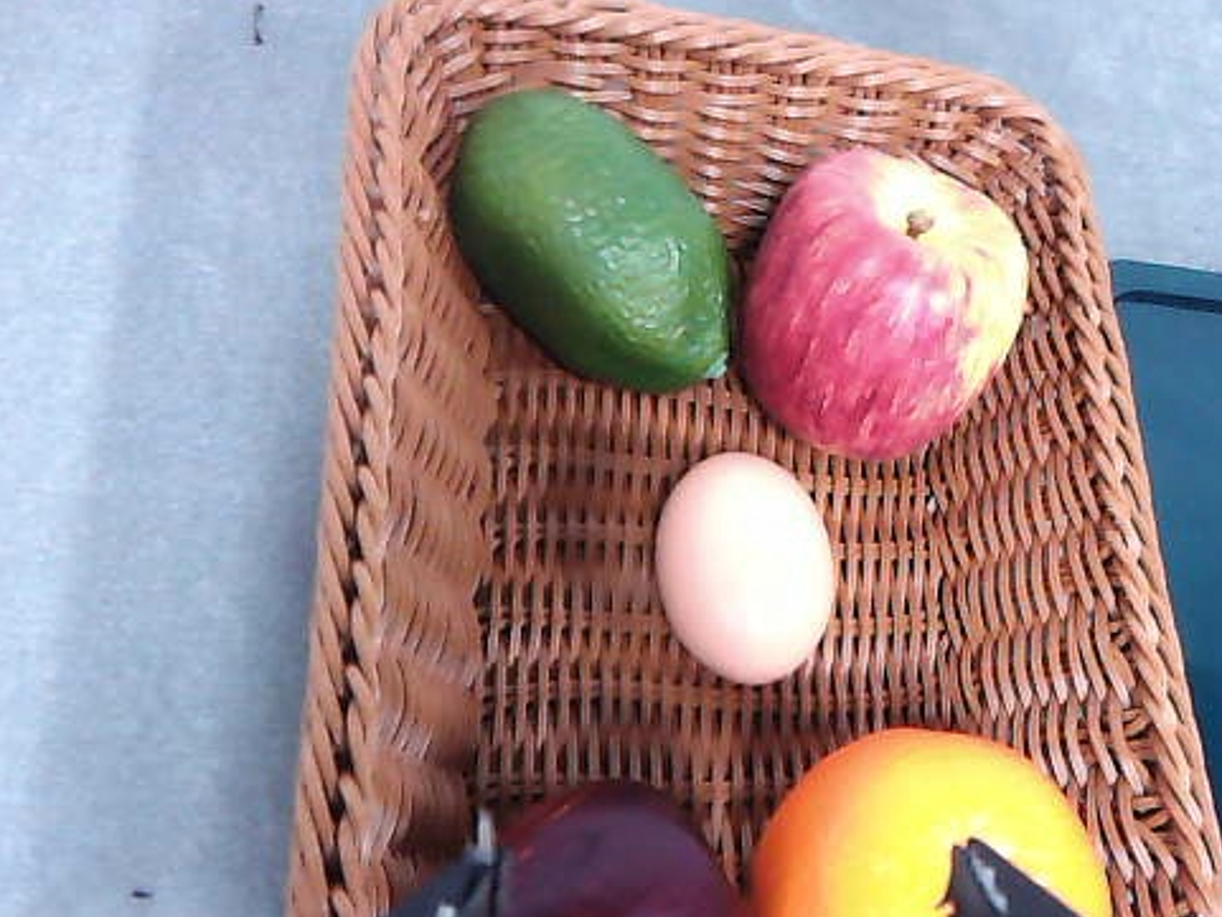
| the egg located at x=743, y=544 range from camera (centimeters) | 27.6 |
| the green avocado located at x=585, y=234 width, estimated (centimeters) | 5.6 |
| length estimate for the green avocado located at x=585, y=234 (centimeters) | 8.6 |
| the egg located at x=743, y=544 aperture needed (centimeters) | 4.2 |
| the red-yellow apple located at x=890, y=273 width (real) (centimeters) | 6.6 |
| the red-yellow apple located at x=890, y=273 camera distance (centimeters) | 27.4 |
